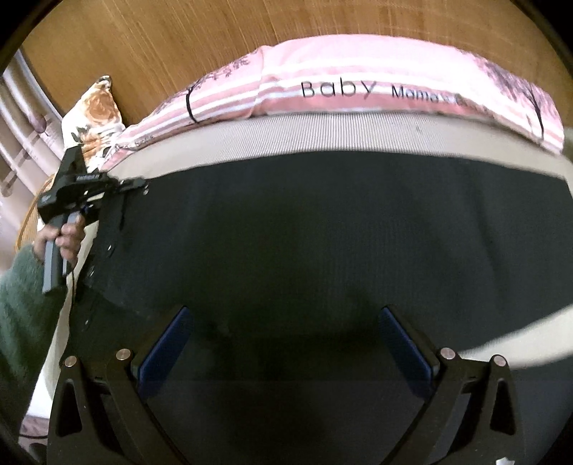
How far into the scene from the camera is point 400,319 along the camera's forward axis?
8.8cm

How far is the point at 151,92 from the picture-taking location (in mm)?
430

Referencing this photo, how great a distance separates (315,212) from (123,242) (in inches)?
9.71

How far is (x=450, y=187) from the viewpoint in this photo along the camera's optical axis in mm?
165

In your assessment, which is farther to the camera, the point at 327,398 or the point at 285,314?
the point at 285,314

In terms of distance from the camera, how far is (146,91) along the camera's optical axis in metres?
0.42

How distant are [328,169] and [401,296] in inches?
5.45

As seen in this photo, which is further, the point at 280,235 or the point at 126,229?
the point at 126,229

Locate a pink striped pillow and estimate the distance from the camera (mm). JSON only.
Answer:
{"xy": [358, 86], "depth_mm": 211}

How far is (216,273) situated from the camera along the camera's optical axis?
183 mm

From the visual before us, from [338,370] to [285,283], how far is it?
75 mm

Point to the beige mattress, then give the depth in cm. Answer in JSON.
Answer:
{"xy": [287, 138], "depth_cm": 25.3}

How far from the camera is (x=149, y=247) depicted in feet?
0.71

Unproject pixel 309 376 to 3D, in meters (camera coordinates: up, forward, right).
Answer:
(-0.089, 0.127, 0.017)

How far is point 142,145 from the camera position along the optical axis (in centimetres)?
38.2

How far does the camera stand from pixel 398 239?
15.7 cm

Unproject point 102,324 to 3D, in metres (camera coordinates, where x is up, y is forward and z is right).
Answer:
(-0.099, 0.184, -0.219)

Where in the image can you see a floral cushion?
[97, 114]

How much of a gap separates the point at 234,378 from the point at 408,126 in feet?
1.05

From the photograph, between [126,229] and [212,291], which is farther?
[126,229]
